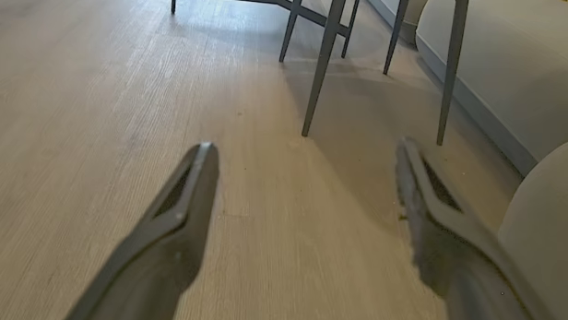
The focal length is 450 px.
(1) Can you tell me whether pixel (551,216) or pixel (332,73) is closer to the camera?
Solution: pixel (551,216)
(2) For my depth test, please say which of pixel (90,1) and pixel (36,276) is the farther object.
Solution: pixel (90,1)
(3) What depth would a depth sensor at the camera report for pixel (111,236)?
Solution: 82 cm
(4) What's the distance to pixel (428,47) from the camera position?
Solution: 165 cm
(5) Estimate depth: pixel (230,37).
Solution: 169 cm
